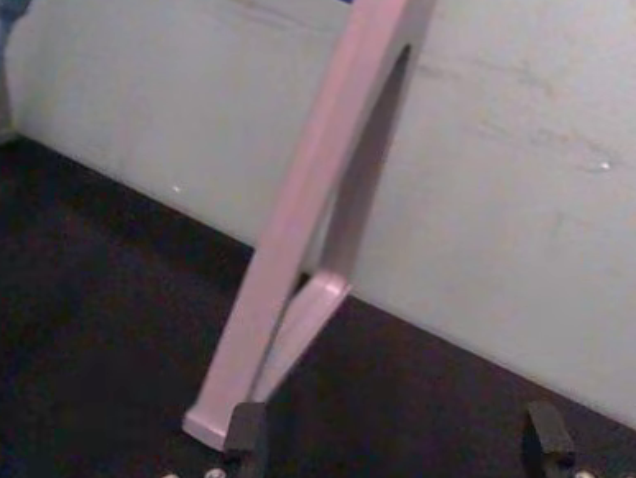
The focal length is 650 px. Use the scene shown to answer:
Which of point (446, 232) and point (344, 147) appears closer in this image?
point (344, 147)

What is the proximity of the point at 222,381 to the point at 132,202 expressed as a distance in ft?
0.694

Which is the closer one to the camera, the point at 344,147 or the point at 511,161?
the point at 344,147

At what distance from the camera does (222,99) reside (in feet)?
1.454

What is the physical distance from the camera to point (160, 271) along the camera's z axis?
41.2 centimetres

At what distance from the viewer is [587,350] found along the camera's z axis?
411 mm

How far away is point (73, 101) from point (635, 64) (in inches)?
15.10

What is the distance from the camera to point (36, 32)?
477mm

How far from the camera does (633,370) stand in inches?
15.90

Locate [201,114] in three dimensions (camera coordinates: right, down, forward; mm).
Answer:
(-80, -87, 453)

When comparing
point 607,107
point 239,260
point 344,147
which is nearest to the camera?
point 344,147

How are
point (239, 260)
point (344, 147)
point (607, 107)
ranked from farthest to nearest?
point (239, 260) → point (607, 107) → point (344, 147)

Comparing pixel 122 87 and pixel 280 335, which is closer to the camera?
pixel 280 335

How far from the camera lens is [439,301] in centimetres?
43.7

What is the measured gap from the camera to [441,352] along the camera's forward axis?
1.390ft

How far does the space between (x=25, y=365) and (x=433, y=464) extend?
208 millimetres

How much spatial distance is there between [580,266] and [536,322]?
4.9 cm

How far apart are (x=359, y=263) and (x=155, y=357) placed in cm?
15.7

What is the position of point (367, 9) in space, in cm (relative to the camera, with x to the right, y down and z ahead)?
(2.0, -9.1, 25.3)

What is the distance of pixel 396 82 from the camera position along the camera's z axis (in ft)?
0.998

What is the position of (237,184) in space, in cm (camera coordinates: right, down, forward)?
(-5.6, -3.9, 46.3)

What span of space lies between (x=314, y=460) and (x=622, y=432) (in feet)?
0.705

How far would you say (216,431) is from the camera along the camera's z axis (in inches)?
12.01
